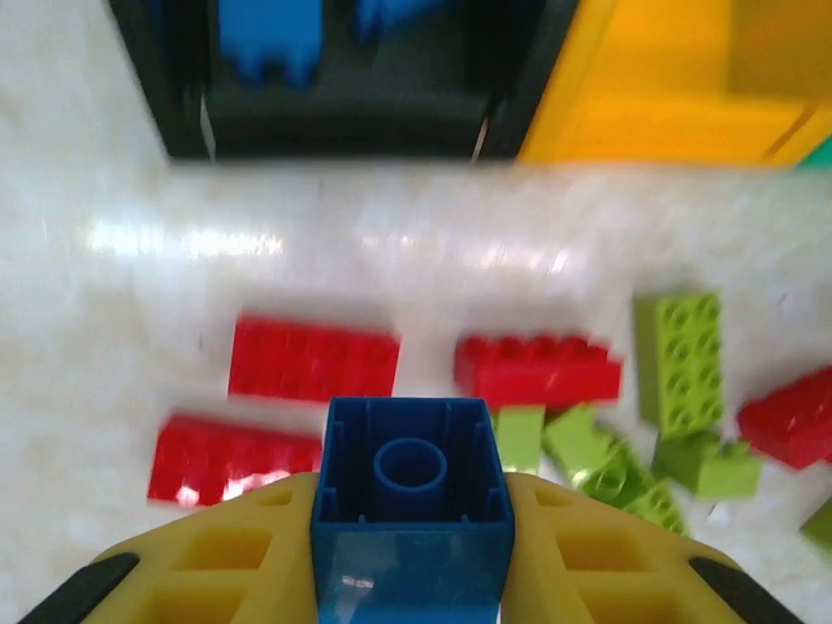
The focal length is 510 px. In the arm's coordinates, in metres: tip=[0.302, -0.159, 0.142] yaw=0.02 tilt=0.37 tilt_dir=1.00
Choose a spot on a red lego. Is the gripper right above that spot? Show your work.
Red lego: pixel (284, 358)
Going straight down, the gripper lands at: (411, 502)
Offset right in the image ≈ -0.026 m
Offset up in the image ≈ 0.003 m
Image right, in the arm's axes = (cos(yaw), sin(yaw)) = (cos(0.02), sin(0.02)) = (1.000, 0.020)
Image up, in the arm's axes = (-sin(yaw), cos(yaw)) = (-0.020, 1.000)
Move = offset right × image right + offset up × image up = -0.026 × (1.000, 0.020) + 0.003 × (-0.020, 1.000) = (-0.026, 0.002) m
Goal = tip + move = (0.302, -0.159) + (-0.026, 0.002) = (0.276, -0.157) m
Length of the move = √((-0.026)² + 0.002²) = 0.026 m
Lined up (within 0.02 m)? 0.026 ≥ 0.02, so no
